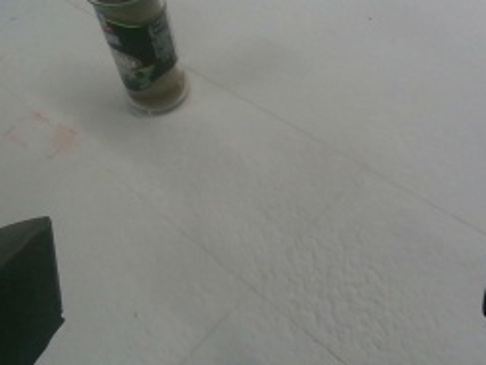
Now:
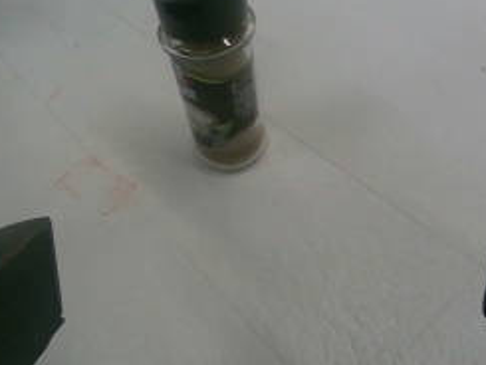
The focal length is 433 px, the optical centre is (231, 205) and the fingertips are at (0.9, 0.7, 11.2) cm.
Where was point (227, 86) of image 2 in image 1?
[144, 30]
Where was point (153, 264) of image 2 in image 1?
[95, 192]
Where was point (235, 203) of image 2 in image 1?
[163, 138]
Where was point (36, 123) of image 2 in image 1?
out of view
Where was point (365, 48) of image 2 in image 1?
[272, 6]
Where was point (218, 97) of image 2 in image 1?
[138, 40]
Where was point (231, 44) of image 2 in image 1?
out of view
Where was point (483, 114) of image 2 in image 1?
[370, 54]
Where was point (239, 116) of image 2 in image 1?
[159, 59]
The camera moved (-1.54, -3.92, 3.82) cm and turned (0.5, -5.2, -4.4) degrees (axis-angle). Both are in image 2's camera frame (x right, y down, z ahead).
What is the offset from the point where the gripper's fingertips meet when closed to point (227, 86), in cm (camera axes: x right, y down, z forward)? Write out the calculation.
In image 1: (144, 30)
Lens distortion: small
Corrected for the turn = (144, 30) rotated by (-0.5, 5.2, 4.4) degrees = (198, 32)
Parallax in y = 32 - 86 = -54 px
Pixels from centre = 32 - 205 = -173 px
Depth = (focal length * move down - pixels from centre * move ahead) / parallax = (433 * (-3.92) - (-173) * 3.82) / (-54) = (-1697.36 - (-660.86)) / (-54) = -1036.5 / (-54) = 19.2 cm
Right of the camera = (x - centre x) * depth / focal length = (227 - 231) * 19.2 / 433 = -0.2 cm
Down from the camera = (y - centre y) * depth / focal length = (86 - 205) * 19.2 / 433 = -5.3 cm
Offset = (right, down, depth) - fingertips = (-0.2, -5.3, 19.2) - (0.9, 0.7, 11.2) = (-1.1, -6.0, 8.0) cm
Between the fingers? no
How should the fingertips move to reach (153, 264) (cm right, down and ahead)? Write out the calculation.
In image 1: (95, 192)
Lens distortion: small
Corrected for the turn = (95, 192) rotated by (-0.5, 5.2, 4.4) degrees = (138, 187)
Parallax in y = 187 - 264 = -77 px
Pixels from centre = 187 - 205 = -18 px
Depth = (focal length * move down - pixels from centre * move ahead) / parallax = (433 * (-3.92) - (-18) * 3.82) / (-77) = (-1697.36 - (-68.76)) / (-77) = -1628.6 / (-77) = 21.2 cm
Right of the camera = (x - centre x) * depth / focal length = (153 - 231) * 21.2 / 433 = -3.8 cm
Down from the camera = (y - centre y) * depth / focal length = (264 - 205) * 21.2 / 433 = 2.9 cm
Offset = (right, down, depth) - fingertips = (-3.8, 2.9, 21.2) - (0.9, 0.7, 11.2) = (-4.7, 2.2, 10.0) cm
Between the fingers? no
